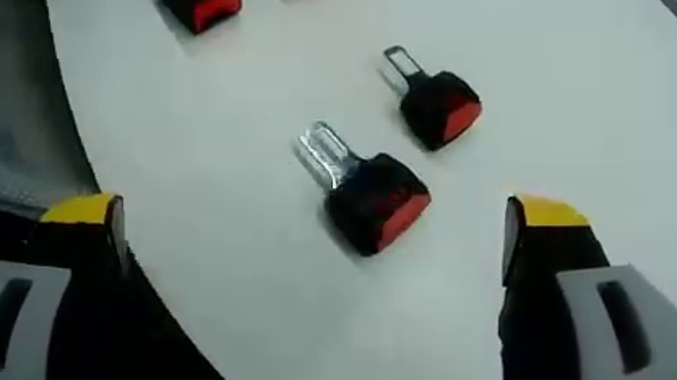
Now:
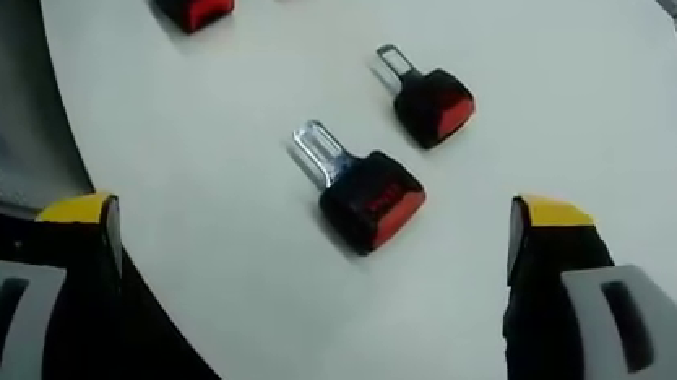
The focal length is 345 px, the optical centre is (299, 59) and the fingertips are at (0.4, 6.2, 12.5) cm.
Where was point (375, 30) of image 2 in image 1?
[383, 29]
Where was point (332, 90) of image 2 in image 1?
[337, 92]
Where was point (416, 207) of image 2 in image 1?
[421, 209]
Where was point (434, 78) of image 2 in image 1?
[440, 80]
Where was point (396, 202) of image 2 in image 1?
[402, 204]
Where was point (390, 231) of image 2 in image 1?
[395, 233]
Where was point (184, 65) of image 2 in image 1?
[190, 66]
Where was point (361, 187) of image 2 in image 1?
[367, 189]
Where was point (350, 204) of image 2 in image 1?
[356, 206]
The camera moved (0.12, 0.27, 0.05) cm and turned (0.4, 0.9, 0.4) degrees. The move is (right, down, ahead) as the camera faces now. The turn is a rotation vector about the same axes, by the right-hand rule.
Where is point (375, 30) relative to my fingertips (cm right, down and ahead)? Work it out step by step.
Same point in image 1: (383, 29)
Lens distortion: small
With the camera's turn undone = (383, 29) rotated by (-0.4, -0.9, -0.4) degrees = (377, 31)
Disparity in x = 377 - 375 = 2 px, too small to triangulate
Estimated depth ≈ 31.9 cm
Right of the camera ≈ 7.2 cm
Down from the camera ≈ -2.7 cm
From the fingertips = (right, down, depth) - fingertips = (7.2, -2.7, 31.9) - (0.4, 6.2, 12.5) = (6.8, -8.9, 19.4) cm
Between the fingers? no
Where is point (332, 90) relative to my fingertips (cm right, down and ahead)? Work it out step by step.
Same point in image 1: (337, 92)
Lens distortion: small
With the camera's turn undone = (337, 92) rotated by (-0.4, -0.9, -0.4) degrees = (332, 94)
Disparity in y = 94 - 90 = 4 px, too small to triangulate
Estimated depth ≈ 26.1 cm
Right of the camera = (x - centre x) × depth / focal length = (332 - 299) × 26.1 / 345 = 2.5 cm
Down from the camera = (y - centre y) × depth / focal length = (90 - 59) × 26.1 / 345 = 2.3 cm
From the fingertips = (right, down, depth) - fingertips = (2.5, 2.3, 26.1) - (0.4, 6.2, 12.5) = (2.1, -3.9, 13.6) cm
Between the fingers? no
